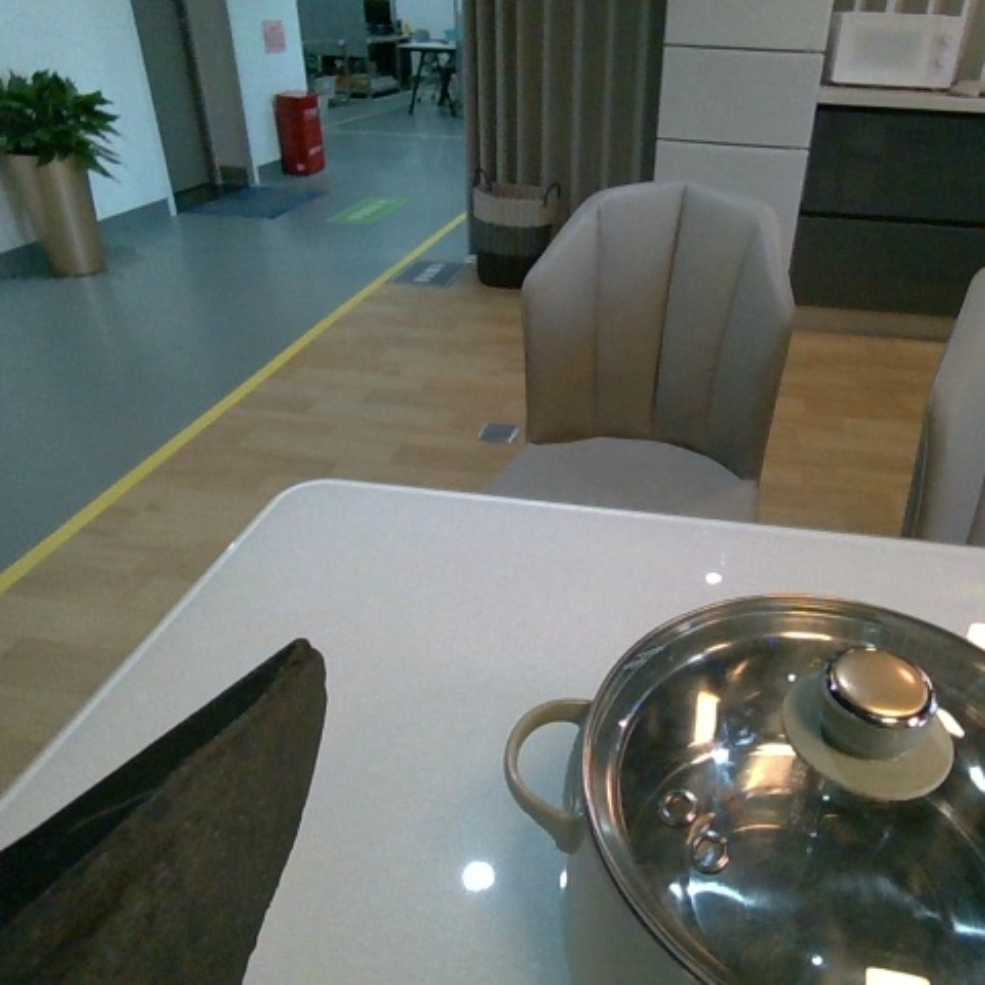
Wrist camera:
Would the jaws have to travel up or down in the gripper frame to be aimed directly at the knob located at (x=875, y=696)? Down
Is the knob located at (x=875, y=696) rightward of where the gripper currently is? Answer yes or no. Yes
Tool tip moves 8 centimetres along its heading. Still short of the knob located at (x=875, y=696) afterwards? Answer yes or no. Yes
